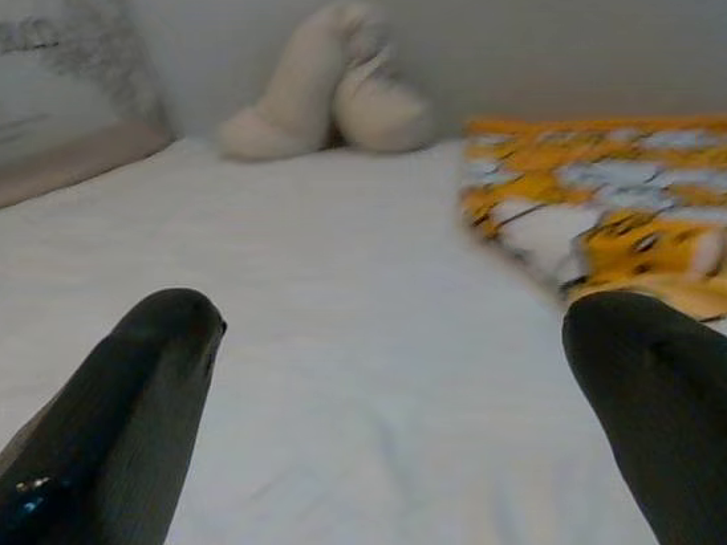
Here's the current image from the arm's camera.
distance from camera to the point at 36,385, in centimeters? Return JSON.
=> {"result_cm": 43.6}
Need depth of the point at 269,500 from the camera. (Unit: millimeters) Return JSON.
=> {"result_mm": 316}
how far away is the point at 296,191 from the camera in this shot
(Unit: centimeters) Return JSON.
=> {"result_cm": 89.3}
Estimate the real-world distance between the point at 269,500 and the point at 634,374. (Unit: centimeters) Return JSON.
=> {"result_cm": 27.9}
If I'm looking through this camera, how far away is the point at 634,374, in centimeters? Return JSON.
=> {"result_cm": 8.2}
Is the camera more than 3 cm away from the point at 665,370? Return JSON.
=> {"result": true}
